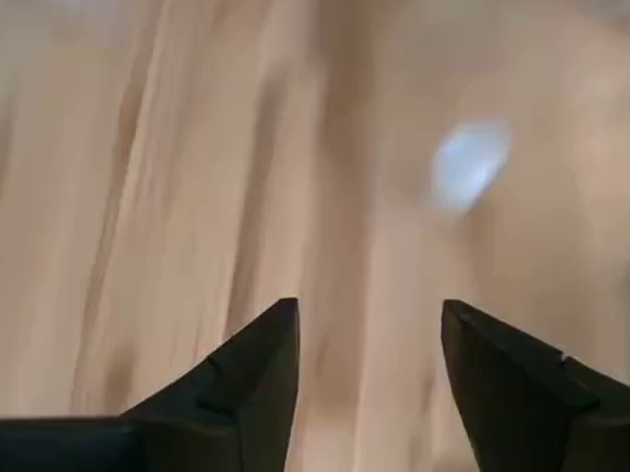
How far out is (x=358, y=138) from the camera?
0.31 m

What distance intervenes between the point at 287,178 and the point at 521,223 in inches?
5.94

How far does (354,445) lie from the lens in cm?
26.1

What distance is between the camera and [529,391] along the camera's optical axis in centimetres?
6.7

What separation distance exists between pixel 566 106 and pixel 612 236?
0.09 meters

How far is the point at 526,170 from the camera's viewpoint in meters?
0.29

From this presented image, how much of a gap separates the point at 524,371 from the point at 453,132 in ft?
0.84

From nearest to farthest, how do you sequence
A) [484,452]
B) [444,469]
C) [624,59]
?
1. [484,452]
2. [444,469]
3. [624,59]

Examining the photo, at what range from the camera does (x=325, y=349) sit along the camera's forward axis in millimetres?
276

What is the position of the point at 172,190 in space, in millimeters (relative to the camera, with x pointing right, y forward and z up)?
(-95, 315, 30)

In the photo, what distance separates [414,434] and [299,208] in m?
0.15

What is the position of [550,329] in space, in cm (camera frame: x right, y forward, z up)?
(13.7, 26.4, -5.4)

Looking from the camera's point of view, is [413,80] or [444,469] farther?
[413,80]

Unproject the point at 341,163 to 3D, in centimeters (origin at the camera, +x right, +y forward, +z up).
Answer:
(1.8, 30.5, 4.7)

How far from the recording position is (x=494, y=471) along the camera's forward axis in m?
0.08

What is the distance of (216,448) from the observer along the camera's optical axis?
0.172 ft

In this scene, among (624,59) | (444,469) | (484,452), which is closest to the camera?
(484,452)

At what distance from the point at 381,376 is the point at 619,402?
218mm

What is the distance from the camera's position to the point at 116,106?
33.6 cm

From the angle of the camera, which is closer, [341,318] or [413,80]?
[341,318]

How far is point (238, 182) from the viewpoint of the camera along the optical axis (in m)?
0.31

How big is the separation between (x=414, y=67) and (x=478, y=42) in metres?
0.05

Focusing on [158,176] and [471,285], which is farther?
[158,176]
